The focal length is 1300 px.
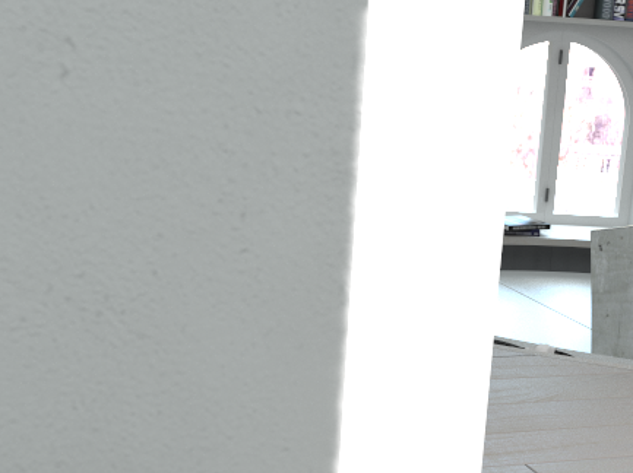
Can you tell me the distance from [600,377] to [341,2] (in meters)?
1.30

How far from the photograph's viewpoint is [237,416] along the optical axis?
1235mm

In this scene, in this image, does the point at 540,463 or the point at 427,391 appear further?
the point at 540,463

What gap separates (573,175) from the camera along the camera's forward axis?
33614mm

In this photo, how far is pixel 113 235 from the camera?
116 cm

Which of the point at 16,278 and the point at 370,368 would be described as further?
the point at 370,368

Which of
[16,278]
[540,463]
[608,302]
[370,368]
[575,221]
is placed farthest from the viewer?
[575,221]

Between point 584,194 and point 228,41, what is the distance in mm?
33375

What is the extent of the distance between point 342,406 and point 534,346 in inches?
70.1

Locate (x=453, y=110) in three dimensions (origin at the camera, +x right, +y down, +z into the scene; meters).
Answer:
(0.13, -0.12, 1.25)

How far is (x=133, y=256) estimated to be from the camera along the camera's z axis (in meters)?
1.17

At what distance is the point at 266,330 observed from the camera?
1227mm

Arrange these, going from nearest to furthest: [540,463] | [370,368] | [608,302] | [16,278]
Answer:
1. [16,278]
2. [370,368]
3. [540,463]
4. [608,302]

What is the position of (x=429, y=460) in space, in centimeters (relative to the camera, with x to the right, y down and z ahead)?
(12, 23, 131)

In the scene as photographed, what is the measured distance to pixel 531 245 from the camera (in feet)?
21.6

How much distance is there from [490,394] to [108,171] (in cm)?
117

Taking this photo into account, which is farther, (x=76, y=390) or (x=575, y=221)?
(x=575, y=221)

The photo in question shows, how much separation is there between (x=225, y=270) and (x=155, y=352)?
10cm

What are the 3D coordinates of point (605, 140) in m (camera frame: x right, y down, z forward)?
(7.53, -2.49, 33.61)

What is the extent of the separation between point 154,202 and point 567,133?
33040 millimetres

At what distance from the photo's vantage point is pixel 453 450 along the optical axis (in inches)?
52.0

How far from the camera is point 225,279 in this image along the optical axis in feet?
3.95

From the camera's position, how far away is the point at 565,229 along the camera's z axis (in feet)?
22.6
